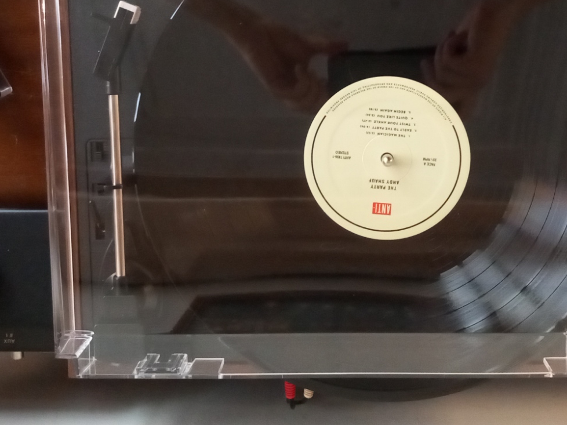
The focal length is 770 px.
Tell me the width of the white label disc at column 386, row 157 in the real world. 9.8 centimetres
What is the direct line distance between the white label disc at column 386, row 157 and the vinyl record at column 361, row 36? 7.4 centimetres
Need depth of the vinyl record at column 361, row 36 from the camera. 44.7 centimetres
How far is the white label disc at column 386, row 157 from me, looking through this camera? 46.1 centimetres
